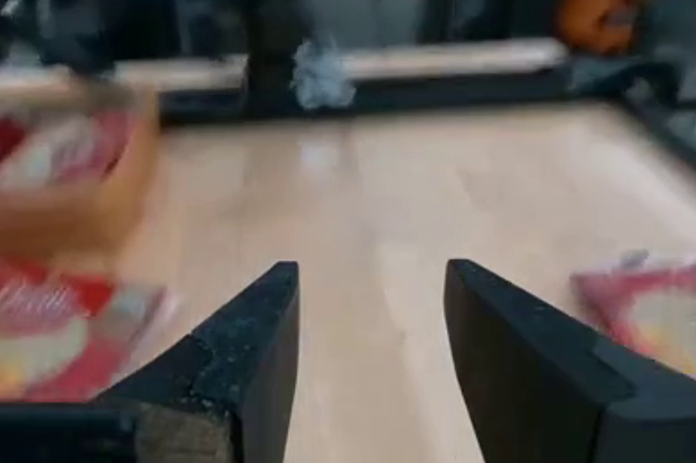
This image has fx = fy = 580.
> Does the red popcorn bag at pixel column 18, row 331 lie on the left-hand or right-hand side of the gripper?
Left
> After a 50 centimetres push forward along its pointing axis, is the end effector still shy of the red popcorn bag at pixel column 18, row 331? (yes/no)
No
